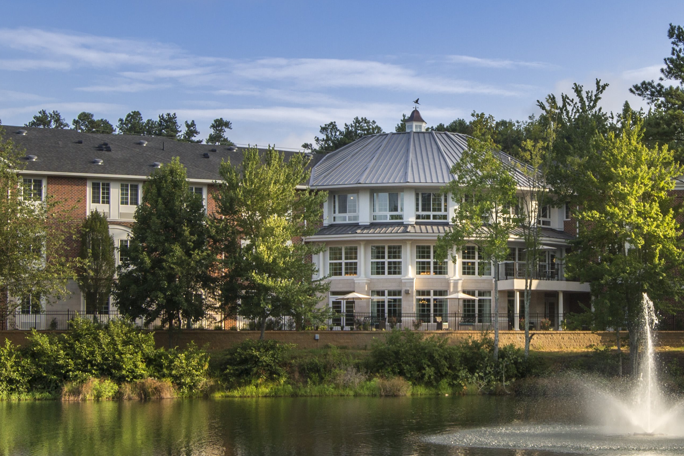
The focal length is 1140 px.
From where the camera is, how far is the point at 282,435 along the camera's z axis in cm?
2810

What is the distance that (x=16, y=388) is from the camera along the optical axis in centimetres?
4244

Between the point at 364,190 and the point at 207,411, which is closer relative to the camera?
the point at 207,411

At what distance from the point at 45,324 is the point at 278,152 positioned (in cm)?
1417

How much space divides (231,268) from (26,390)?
476 inches

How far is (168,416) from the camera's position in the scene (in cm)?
3500

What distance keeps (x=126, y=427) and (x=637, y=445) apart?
13796mm

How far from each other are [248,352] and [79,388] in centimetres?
657

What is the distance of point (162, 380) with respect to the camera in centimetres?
4344

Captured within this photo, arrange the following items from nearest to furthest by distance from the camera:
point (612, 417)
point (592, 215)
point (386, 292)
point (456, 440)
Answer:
point (456, 440) → point (612, 417) → point (592, 215) → point (386, 292)

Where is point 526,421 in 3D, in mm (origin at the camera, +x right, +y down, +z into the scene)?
(5315, 5552, 32342)

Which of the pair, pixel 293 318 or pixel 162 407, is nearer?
pixel 162 407

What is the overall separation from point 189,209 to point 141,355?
10455 millimetres

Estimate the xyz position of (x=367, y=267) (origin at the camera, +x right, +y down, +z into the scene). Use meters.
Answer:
(1.43, 2.16, 62.78)

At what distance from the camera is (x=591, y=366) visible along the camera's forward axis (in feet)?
154

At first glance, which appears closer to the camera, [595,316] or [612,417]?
[612,417]

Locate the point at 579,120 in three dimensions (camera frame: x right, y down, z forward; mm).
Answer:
(11670, -5274, 55315)

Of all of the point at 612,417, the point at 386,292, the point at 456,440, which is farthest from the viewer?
the point at 386,292

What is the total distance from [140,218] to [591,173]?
798 inches

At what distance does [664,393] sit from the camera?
137ft

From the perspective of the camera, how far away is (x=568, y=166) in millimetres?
51260

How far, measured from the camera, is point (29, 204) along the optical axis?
51300 mm

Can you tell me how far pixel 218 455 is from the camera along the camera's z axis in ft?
78.9
